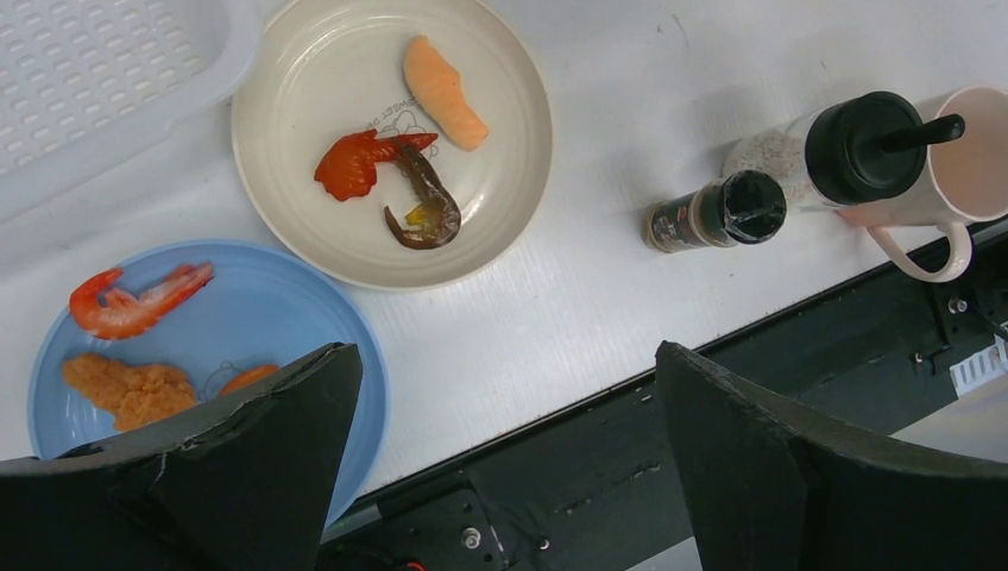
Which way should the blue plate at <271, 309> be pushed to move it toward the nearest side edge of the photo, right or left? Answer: left
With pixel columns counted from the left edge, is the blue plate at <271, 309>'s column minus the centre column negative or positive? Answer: negative
